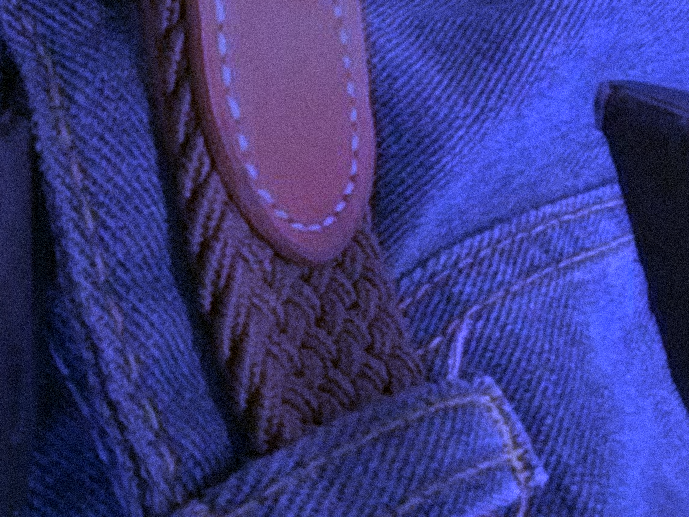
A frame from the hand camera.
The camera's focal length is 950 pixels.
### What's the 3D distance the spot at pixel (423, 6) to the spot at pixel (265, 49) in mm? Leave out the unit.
39

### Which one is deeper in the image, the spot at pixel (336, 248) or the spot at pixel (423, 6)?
spot at pixel (423, 6)

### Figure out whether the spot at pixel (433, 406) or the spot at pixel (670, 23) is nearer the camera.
spot at pixel (433, 406)

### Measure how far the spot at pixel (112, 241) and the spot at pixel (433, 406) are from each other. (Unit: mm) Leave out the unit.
36

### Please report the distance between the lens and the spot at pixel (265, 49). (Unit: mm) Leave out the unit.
104

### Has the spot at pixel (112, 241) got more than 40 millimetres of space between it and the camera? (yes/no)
Yes

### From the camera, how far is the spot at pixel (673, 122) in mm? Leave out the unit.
93

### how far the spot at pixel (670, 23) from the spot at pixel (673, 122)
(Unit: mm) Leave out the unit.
79

